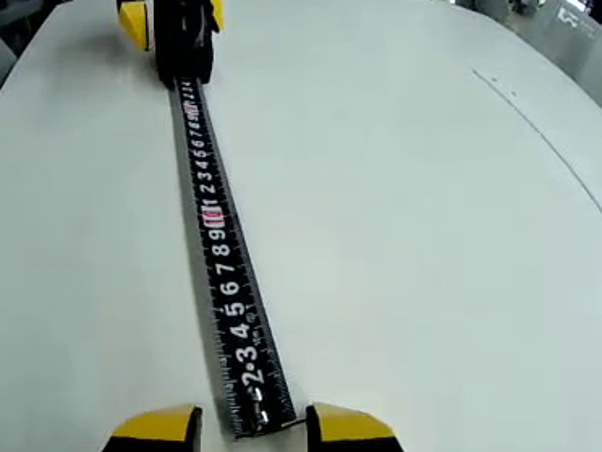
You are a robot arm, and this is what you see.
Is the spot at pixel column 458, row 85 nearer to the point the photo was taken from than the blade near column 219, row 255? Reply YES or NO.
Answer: NO.
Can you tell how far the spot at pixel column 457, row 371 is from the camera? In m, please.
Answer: 0.151 metres.
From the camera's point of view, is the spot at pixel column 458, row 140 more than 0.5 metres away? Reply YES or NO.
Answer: NO.
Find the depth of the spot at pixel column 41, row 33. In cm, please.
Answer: 32.9 centimetres.
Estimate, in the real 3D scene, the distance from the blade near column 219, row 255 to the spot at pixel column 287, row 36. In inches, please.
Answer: 11.9 inches.
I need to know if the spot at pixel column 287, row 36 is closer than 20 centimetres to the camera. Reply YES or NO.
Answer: NO.
